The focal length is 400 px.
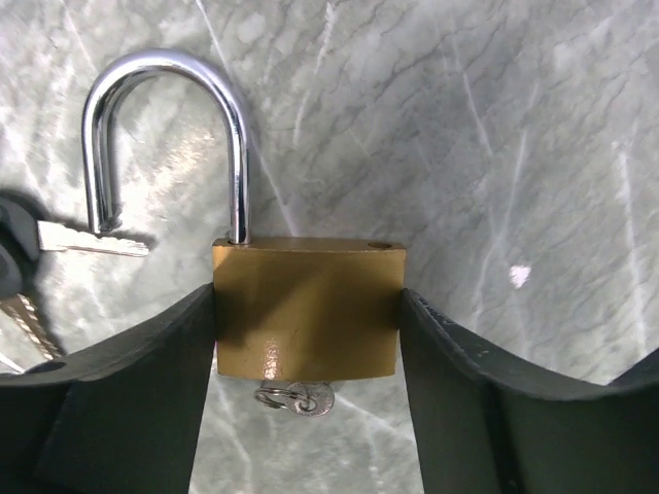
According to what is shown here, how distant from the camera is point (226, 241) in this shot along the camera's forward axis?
0.466ft

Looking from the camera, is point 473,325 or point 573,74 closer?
point 573,74

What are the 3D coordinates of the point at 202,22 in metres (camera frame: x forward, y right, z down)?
(0.128, -0.040, -0.073)

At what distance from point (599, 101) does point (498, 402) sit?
0.439 ft

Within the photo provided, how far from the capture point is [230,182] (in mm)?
140

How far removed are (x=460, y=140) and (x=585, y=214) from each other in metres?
0.060

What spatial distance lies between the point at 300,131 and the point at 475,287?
91mm

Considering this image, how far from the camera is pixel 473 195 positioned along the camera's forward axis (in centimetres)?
15.0

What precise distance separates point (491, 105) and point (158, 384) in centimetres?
13.6

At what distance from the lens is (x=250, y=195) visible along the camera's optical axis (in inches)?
5.68

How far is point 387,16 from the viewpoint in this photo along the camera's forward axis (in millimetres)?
131

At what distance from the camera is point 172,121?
5.33 inches

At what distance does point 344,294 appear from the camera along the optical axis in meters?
0.138

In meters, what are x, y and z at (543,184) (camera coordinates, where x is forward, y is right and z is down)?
(0.151, 0.081, -0.025)

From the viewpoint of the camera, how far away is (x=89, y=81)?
0.130 m

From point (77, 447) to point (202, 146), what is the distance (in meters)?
0.101

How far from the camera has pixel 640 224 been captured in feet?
0.522

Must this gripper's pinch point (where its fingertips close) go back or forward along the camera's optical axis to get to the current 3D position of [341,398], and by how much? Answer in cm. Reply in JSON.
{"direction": "forward", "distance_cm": 2.2}

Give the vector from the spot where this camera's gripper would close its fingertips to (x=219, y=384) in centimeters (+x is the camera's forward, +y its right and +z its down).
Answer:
(1.6, -3.9, 3.8)

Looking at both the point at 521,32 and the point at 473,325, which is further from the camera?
the point at 473,325

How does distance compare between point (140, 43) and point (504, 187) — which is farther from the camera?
point (504, 187)

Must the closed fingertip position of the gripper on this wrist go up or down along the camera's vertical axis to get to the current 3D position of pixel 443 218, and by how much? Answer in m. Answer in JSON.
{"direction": "up", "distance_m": 0.029}

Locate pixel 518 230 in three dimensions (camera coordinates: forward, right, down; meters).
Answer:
(0.156, 0.074, -0.008)

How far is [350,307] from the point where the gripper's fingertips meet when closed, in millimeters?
17
